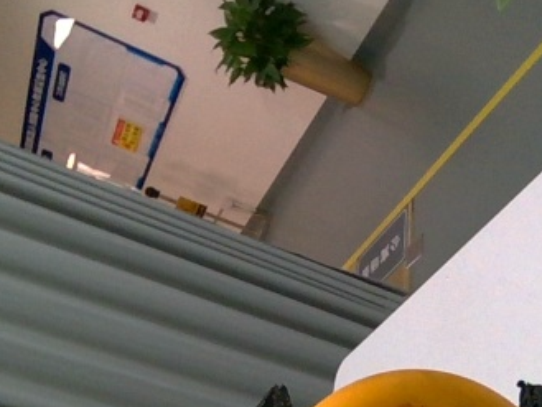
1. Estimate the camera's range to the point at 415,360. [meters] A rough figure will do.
approx. 0.65 meters
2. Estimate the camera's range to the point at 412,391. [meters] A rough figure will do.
approx. 0.07 meters
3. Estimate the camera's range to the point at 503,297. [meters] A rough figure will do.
approx. 0.54 meters
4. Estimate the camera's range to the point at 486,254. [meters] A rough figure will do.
approx. 0.59 meters
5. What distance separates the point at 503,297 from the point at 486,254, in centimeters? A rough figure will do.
approx. 6 centimeters
